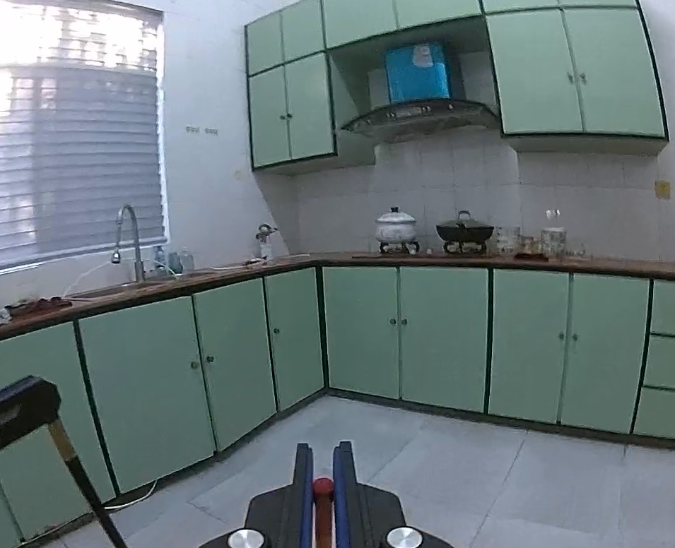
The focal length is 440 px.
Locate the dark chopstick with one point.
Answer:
[96,506]

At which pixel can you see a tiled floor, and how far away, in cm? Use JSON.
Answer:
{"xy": [570, 499], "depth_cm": 123.4}

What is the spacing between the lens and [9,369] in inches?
40.49

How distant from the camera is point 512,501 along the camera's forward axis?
1.28 m

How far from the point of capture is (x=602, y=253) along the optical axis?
6.568 ft

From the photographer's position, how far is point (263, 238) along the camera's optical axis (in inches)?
103.68

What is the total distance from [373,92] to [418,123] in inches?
24.73

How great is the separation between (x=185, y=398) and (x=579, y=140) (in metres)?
2.05

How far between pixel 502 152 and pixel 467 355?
1162 millimetres

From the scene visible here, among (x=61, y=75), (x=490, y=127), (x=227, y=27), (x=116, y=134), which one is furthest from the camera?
(x=227, y=27)

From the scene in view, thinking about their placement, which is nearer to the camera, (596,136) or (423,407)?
(596,136)

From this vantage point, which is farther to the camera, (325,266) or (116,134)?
(325,266)

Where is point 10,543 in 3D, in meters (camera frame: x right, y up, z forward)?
(-1.088, -0.835, 0.911)

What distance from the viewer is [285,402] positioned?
2126mm

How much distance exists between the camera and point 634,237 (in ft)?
6.21

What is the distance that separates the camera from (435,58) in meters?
2.10

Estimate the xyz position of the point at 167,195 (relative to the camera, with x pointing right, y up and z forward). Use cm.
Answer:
(-89.7, 44.0, 217.3)

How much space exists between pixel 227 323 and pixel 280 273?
427 millimetres

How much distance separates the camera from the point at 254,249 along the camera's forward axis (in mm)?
2708
